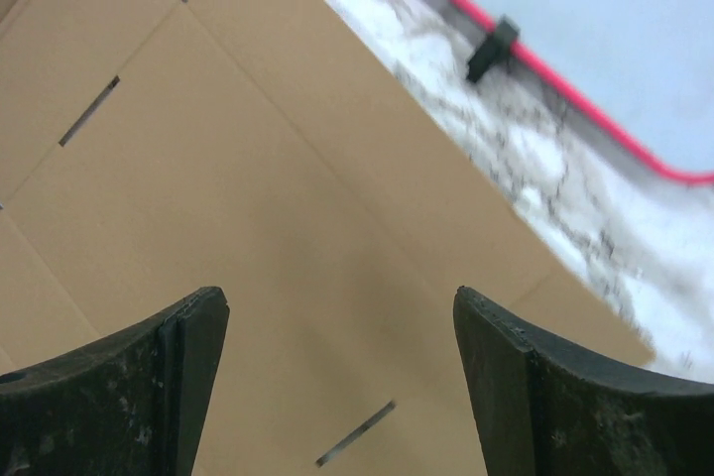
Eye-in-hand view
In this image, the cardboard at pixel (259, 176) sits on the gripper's left.
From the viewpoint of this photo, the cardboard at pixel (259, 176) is twenty-eight centimetres away.
